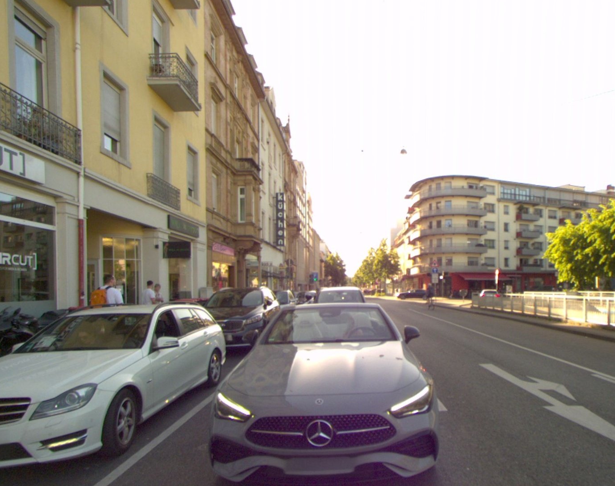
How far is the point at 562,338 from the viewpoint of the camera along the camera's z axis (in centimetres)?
1235

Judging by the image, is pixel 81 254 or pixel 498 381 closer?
pixel 498 381

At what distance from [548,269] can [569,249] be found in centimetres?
3930

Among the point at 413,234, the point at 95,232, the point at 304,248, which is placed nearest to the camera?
the point at 95,232

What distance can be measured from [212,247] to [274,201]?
57.7 feet

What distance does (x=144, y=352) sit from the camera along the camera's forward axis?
4.85 meters

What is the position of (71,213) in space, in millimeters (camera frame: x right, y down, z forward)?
(-5622, -631, 10728)

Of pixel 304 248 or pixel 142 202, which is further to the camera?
pixel 304 248

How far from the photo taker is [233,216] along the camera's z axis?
2460cm

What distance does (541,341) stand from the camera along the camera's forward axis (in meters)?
11.5

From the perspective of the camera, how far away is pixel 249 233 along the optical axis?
2451cm

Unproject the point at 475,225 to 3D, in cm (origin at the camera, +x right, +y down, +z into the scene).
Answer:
(2586, -263, 6079)

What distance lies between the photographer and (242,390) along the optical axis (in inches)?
132

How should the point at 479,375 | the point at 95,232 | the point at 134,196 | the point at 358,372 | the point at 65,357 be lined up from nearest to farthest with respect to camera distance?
the point at 358,372 < the point at 65,357 < the point at 479,375 < the point at 134,196 < the point at 95,232

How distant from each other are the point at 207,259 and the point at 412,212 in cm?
6016

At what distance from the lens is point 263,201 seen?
33.0 meters

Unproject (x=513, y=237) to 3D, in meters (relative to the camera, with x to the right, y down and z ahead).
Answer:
(33.12, -0.92, 62.71)

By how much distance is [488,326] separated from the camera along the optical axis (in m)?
15.6

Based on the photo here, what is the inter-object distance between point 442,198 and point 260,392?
203ft

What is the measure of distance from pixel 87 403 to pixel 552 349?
34.6 feet

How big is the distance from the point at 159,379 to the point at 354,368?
254 cm

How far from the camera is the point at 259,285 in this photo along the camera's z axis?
30128mm
